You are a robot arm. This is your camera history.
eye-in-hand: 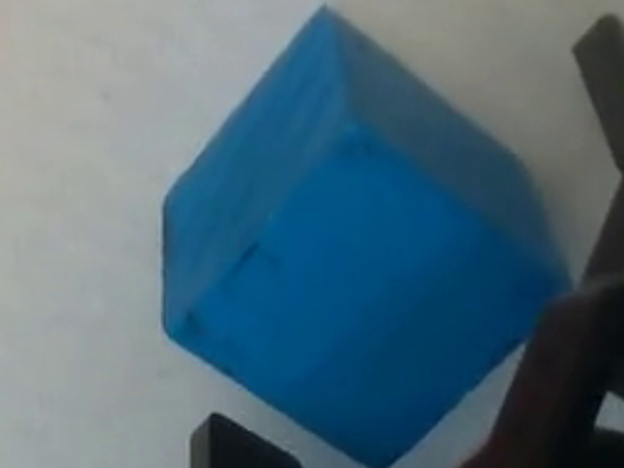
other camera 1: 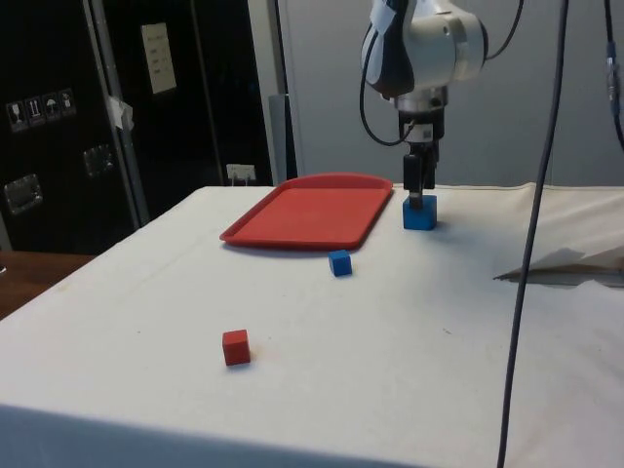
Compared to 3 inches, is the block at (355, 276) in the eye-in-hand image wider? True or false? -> false
